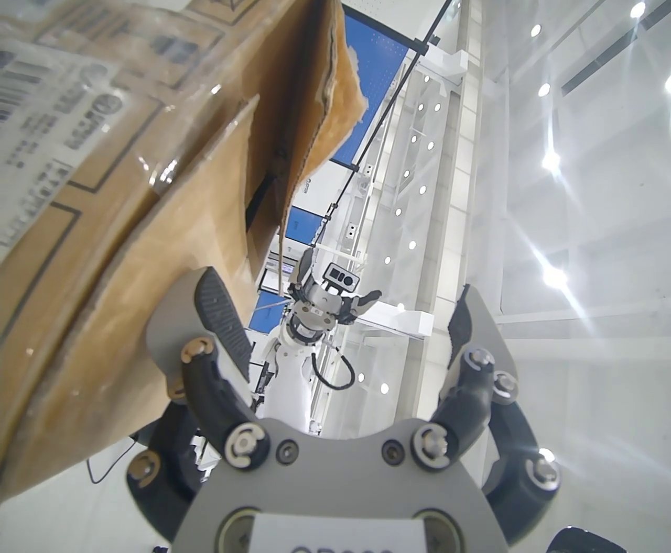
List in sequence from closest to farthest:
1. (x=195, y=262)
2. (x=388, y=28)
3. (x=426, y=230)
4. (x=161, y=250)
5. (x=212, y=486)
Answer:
(x=212, y=486), (x=161, y=250), (x=195, y=262), (x=388, y=28), (x=426, y=230)

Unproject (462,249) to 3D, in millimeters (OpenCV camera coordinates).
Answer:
(2701, -622, 5655)

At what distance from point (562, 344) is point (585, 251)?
4.890 feet

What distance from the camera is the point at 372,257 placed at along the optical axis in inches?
284.23

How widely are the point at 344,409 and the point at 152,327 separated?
7155mm

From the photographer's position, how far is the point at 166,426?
7.4cm

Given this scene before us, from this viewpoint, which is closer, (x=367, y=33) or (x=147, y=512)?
(x=147, y=512)

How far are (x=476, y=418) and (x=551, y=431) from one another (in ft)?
17.43

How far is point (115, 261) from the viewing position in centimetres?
6.3

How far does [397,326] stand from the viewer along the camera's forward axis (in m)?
5.74

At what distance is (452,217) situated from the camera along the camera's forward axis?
5.62m

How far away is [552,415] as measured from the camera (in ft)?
12.02

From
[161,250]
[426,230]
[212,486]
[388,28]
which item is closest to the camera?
[212,486]

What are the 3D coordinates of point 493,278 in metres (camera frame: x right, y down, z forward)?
(2.961, 0.039, 4.898)

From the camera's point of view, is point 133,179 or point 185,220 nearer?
point 133,179

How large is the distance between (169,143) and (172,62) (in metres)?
0.03

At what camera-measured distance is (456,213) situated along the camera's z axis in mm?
5652

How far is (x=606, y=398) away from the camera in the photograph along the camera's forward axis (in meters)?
3.10

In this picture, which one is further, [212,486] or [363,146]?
[363,146]

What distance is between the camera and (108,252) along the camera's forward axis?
2.39 inches

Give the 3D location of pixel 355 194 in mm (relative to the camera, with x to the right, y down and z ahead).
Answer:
(366, -2292, 6989)

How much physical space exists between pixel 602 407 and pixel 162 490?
505.6cm

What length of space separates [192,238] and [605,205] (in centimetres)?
521.2
